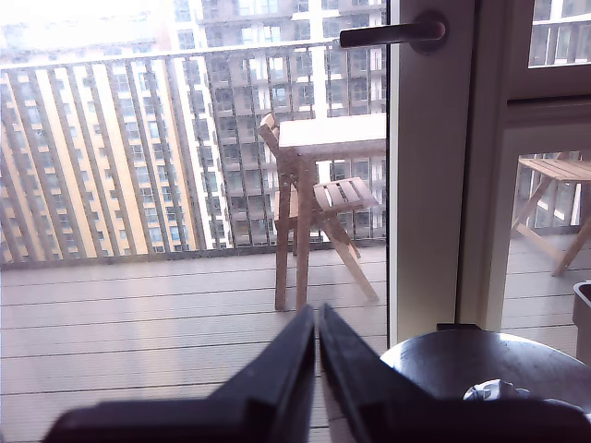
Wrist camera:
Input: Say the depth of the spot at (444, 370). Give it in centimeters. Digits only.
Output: 51.4
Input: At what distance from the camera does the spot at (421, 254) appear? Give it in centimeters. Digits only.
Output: 70.7
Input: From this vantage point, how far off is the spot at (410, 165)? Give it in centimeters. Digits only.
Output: 65.5
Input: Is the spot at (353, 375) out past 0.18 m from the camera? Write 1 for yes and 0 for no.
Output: 0
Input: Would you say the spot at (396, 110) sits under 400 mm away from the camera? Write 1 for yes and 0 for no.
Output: 0
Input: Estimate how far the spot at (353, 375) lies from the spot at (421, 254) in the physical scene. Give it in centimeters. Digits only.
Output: 64.7
